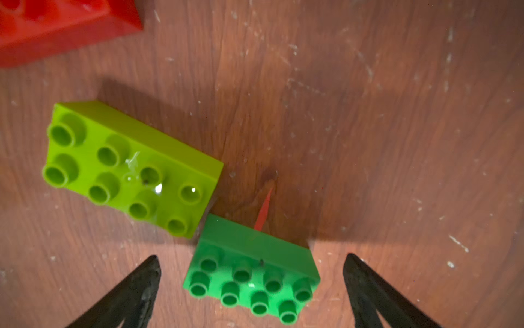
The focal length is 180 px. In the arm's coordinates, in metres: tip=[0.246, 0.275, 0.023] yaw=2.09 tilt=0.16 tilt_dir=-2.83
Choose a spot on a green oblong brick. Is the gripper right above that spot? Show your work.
Green oblong brick: pixel (252, 278)
Where the gripper would land: (254, 265)
Offset right in the image ≈ -0.001 m
Offset up in the image ≈ 0.000 m
Image right, in the arm's axes = (cos(yaw), sin(yaw)) = (cos(2.09), sin(2.09)) = (-0.496, 0.868)
Image up, in the arm's axes = (-sin(yaw), cos(yaw)) = (-0.868, -0.496)
Move = offset right × image right + offset up × image up = -0.001 × (-0.496, 0.868) + 0.000 × (-0.868, -0.496) = (0.000, -0.001) m
New position = tip + move = (0.246, 0.275) + (0.000, -0.001) = (0.246, 0.274) m
Length of the move = √(0.000² + (-0.001)²) = 0.001 m
Lined up (within 0.02 m)? 0.001 < 0.02, so yes
